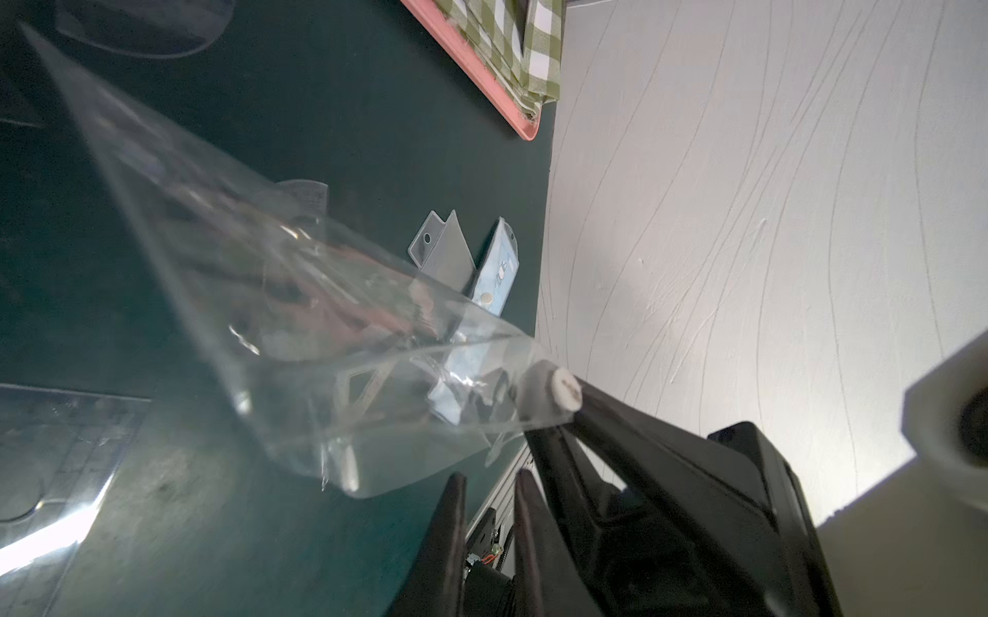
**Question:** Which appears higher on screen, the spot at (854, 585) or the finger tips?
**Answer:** the finger tips

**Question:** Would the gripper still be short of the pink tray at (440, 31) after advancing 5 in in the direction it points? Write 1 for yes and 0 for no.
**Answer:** 1

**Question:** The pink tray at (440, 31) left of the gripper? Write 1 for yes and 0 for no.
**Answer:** 1

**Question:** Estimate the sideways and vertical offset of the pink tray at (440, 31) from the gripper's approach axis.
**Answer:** 1.3 in to the left; 5.4 in up

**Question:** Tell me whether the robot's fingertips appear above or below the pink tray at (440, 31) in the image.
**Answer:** below

